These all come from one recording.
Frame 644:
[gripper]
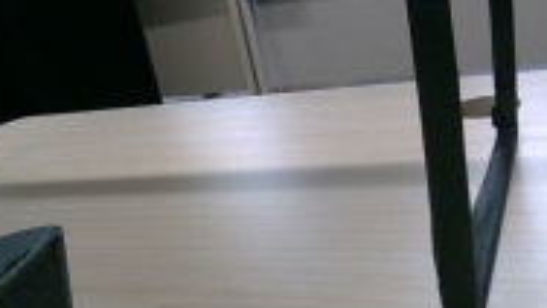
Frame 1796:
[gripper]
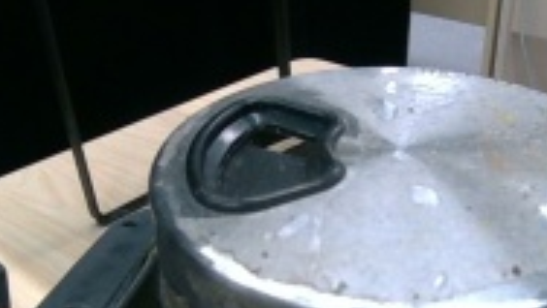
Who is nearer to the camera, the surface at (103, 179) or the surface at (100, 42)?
surface at (103, 179)

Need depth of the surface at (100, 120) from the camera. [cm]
146.9

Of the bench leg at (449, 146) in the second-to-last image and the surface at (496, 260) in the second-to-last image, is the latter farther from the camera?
yes

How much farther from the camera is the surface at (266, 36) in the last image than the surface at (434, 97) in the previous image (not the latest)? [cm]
148.8

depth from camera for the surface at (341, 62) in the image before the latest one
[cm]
179.2

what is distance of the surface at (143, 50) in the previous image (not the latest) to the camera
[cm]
160.6

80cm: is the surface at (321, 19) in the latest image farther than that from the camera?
yes

